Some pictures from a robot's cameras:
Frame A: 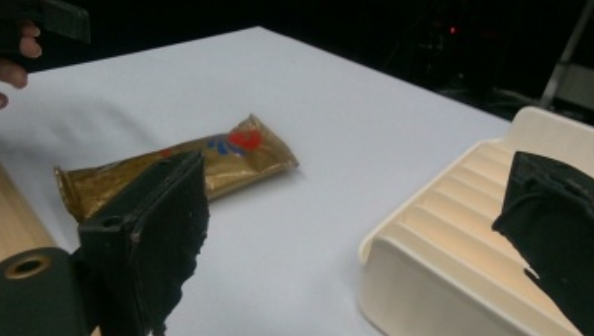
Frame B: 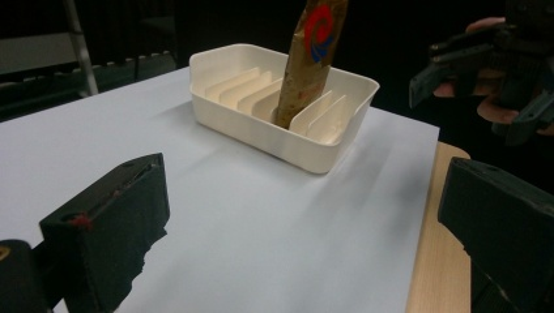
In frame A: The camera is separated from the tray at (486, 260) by 22.7cm.
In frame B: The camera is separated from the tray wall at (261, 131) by 34.8cm.
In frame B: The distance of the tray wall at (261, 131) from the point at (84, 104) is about 28.5cm.
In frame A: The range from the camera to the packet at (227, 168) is 34.5cm.
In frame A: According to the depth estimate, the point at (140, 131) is 43.3cm from the camera.
